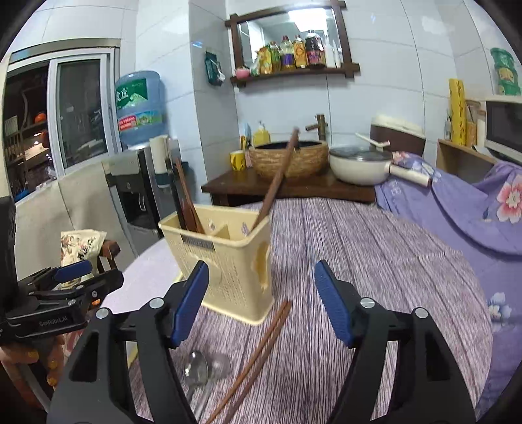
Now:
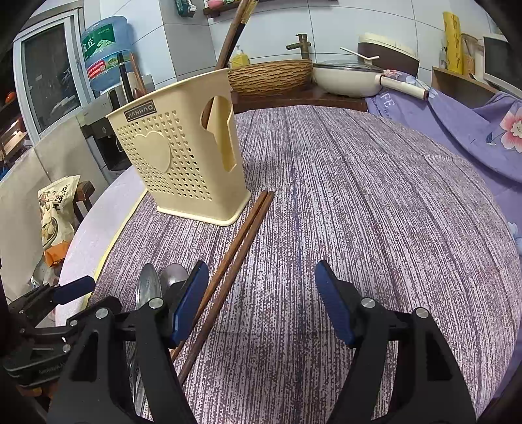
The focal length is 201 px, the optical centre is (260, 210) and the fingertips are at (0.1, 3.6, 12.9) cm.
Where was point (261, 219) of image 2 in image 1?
[283, 323]
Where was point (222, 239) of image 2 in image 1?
[253, 336]
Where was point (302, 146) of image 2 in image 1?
[316, 253]
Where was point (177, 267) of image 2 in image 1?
[219, 354]
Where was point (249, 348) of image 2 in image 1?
[272, 408]
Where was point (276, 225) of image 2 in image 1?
[293, 328]
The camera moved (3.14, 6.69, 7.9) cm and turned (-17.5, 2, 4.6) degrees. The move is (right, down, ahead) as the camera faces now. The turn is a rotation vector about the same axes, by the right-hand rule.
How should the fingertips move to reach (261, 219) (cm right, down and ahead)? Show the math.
In image 1: (283, 323)
Lens distortion: too large to triangulate
Depth ~ 22.0 cm
Right of the camera = (x - centre x) * depth / focal length = (261 - 260) * 22.0 / 201 = 0.1 cm
Down from the camera = (y - centre y) * depth / focal length = (219 - 210) * 22.0 / 201 = 1.0 cm
From the fingertips = (right, down, depth) - fingertips = (0.1, 1.0, 22.0) - (0.1, 3.6, 12.9) = (0.0, -2.6, 9.1) cm
Between the fingers? no
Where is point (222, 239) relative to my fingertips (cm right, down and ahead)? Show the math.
In image 1: (253, 336)
Lens distortion: significant, but it mostly cancels in the depth
Without the rotation = (253, 336) rotated by (17.5, -2, -4.6) degrees = (254, 263)
Shift in x = 254 - 222 = 32 px
Pixels from centre = 254 - 260 = -6 px
Depth = (focal length * move right - pixels from centre * move ahead) / shift = (201 * 3.14 - (-6) * 7.9) / 32 = (631.14 - (-47.4)) / 32 = 678.54 / 32 = 21.2 cm
Right of the camera ~ -4.1 cm
Down from the camera ~ 3.2 cm
From the fingertips = (right, down, depth) - fingertips = (-4.1, 3.2, 21.2) - (0.1, 3.6, 12.9) = (-4.2, -0.4, 8.3) cm
Between the fingers? no
